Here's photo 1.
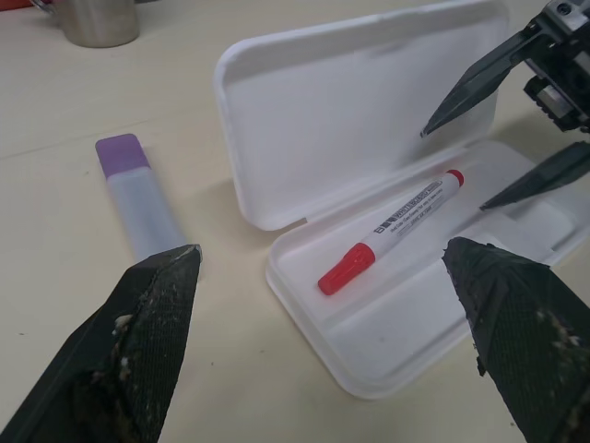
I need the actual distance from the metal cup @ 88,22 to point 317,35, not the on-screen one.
11.8 in
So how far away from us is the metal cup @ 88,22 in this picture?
13.5 in
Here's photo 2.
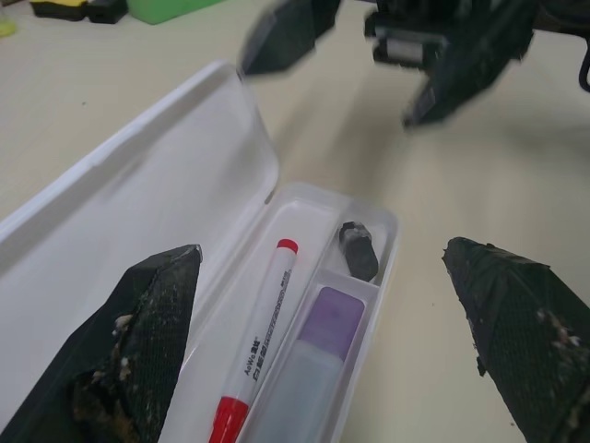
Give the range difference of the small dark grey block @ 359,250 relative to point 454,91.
4.4 in
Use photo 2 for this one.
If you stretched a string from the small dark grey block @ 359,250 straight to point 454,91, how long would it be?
5.0 in
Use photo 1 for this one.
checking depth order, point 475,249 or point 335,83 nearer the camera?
Point 475,249
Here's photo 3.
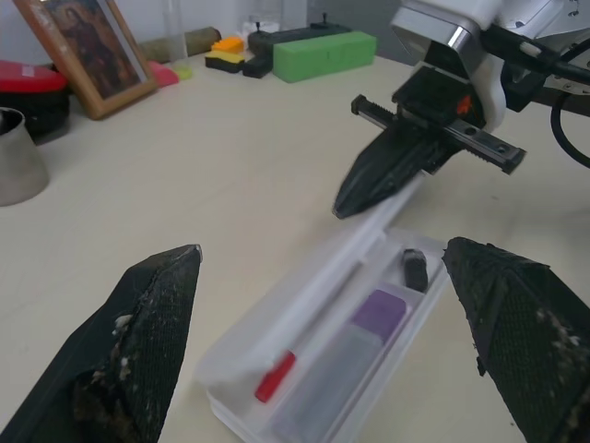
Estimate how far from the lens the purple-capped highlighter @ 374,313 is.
10.2 in
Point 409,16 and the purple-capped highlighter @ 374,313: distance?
7.4 in
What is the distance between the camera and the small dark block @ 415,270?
10.7 in
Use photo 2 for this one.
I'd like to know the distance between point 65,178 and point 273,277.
4.8 in
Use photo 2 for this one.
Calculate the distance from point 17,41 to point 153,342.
23.0 in
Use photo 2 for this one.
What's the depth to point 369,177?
11.5 in
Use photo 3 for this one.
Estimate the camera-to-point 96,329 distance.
2.4 in
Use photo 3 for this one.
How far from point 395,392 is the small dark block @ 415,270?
3.4 in
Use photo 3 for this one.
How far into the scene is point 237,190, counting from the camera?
15.4 in
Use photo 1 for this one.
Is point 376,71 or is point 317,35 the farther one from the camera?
Point 376,71
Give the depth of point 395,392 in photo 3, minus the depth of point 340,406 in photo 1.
3.1 in
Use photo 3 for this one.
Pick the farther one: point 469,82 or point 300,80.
Point 300,80
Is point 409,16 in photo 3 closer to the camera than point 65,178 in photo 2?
Nope
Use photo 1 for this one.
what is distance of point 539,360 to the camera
2.6 in
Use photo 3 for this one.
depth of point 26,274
11.6 in
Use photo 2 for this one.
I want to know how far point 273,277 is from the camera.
8.5 in
